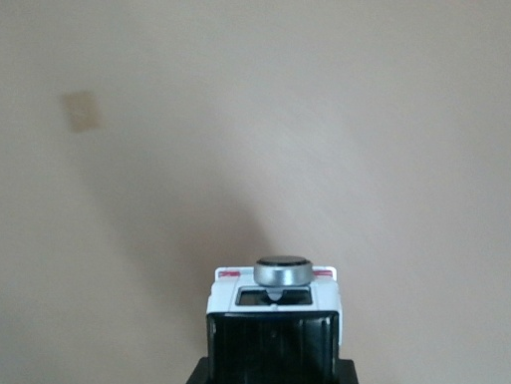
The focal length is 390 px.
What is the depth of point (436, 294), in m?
0.342
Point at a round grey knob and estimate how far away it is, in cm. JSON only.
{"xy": [274, 271], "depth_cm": 13.7}
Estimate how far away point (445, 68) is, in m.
0.317
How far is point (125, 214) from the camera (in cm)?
30.9
